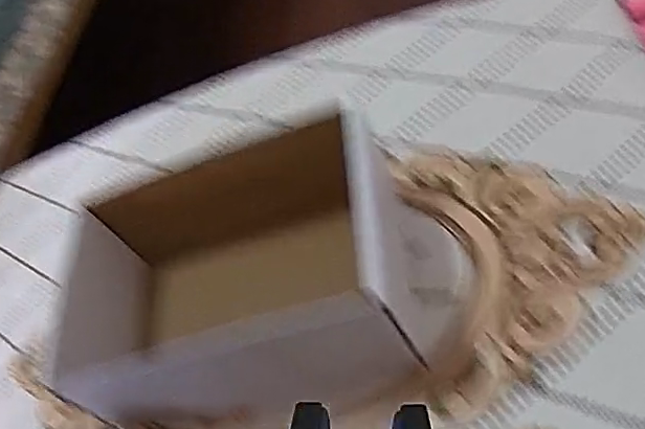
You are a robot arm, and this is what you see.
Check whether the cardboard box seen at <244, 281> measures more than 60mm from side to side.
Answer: Yes
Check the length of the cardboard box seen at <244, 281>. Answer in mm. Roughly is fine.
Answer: 214mm
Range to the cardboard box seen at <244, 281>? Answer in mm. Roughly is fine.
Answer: 375mm
